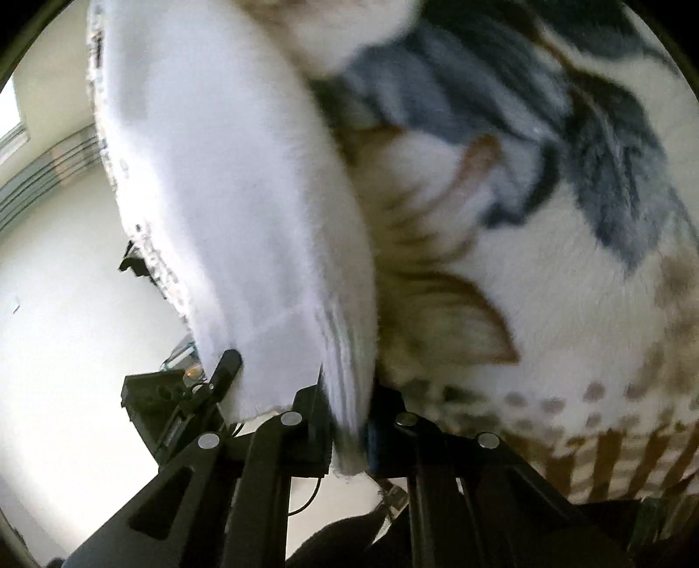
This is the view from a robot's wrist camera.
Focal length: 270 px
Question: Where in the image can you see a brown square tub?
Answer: I can't find the brown square tub in this picture.

Question: how far is it point (364,396) to the blanket near (546,245)
Answer: About 3.1 inches.

